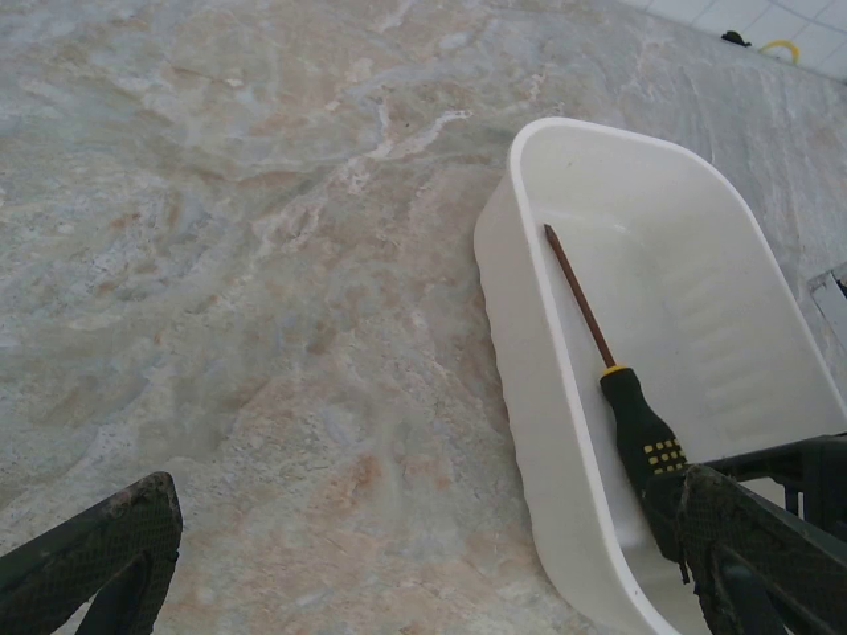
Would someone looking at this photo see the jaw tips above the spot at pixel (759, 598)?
yes
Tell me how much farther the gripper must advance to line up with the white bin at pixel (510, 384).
13.3 cm
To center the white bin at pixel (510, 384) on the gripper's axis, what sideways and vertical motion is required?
3.9 cm right / 6.6 cm down
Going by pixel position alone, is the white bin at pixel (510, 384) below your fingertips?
no
